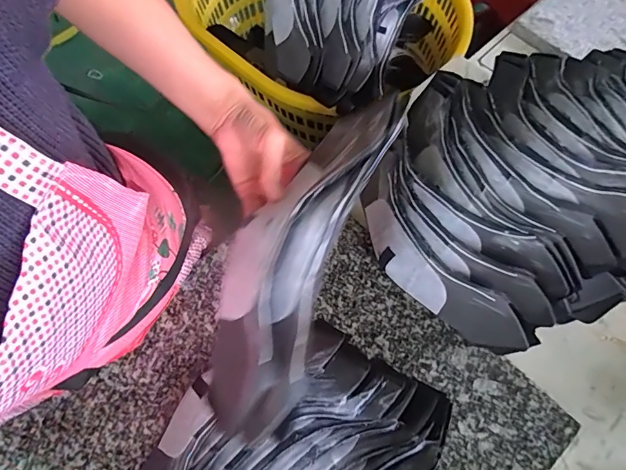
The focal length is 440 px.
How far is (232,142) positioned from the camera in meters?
0.413

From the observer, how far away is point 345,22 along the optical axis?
26.23 inches

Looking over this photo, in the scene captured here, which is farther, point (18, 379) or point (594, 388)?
point (594, 388)

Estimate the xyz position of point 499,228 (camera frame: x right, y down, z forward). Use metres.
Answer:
(0.193, -0.006, 0.451)

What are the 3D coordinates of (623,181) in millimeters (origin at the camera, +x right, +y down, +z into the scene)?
(301, -52, 422)

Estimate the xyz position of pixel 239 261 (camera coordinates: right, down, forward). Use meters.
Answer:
(-0.061, 0.022, 0.363)

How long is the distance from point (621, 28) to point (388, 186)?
1.889 feet

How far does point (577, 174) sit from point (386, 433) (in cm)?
32.5

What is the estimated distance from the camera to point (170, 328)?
53.4 centimetres

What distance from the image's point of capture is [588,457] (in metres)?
0.479

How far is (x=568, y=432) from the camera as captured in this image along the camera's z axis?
1.563 feet

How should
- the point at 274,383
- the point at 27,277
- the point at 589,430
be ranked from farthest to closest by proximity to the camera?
1. the point at 589,430
2. the point at 274,383
3. the point at 27,277

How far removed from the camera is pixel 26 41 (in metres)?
0.227

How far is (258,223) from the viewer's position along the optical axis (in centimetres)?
35.5

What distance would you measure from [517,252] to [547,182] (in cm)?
7.9

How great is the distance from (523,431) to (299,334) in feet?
1.043

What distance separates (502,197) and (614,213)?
104 mm

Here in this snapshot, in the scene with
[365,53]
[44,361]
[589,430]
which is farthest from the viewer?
[365,53]

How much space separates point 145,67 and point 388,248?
1.005ft

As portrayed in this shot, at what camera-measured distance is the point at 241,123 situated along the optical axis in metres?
0.401

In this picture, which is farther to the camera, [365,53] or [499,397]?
[365,53]

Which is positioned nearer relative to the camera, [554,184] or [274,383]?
[274,383]

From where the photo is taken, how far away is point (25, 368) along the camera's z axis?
0.243m
